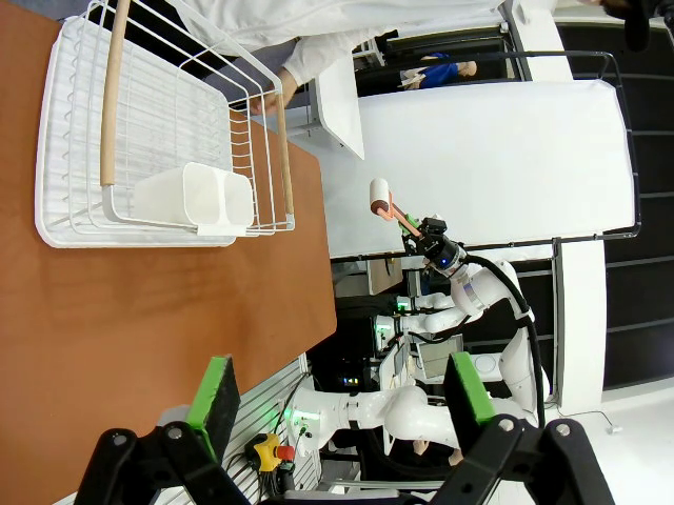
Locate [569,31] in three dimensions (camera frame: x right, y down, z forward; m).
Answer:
(2.235, -2.186, 2.714)

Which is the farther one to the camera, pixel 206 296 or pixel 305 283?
pixel 305 283

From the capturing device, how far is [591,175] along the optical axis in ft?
5.405

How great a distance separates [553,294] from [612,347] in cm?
88.4

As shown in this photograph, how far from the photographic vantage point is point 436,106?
1.810 meters

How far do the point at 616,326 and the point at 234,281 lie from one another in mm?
3625

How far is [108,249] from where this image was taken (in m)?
0.434

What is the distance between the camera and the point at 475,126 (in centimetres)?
177.5

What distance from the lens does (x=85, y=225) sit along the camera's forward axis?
15.64 inches

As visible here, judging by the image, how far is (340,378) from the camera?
2102 mm

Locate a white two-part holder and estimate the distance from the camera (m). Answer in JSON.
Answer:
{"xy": [199, 195], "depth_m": 0.436}

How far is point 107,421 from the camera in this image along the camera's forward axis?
15.32 inches

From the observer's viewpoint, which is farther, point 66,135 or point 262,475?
point 262,475

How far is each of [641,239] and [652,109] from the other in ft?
4.223

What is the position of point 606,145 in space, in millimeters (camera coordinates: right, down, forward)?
(1417, -592, 1596)

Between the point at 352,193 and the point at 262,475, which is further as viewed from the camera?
the point at 352,193

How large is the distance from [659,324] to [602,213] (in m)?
2.260

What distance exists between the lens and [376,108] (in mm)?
1891
